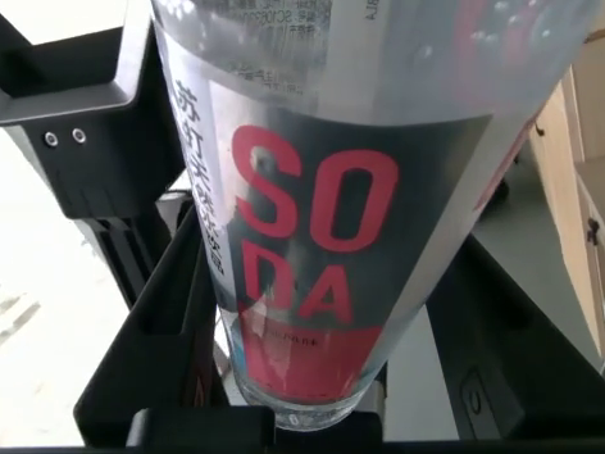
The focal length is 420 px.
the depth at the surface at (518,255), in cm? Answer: 191.1 cm
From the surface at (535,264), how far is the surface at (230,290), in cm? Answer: 200.5 cm
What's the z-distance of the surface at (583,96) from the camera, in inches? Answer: 34.4 in
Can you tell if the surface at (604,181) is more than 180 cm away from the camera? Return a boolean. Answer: False
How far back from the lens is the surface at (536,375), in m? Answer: 0.074 m
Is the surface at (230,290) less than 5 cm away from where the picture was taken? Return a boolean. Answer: False
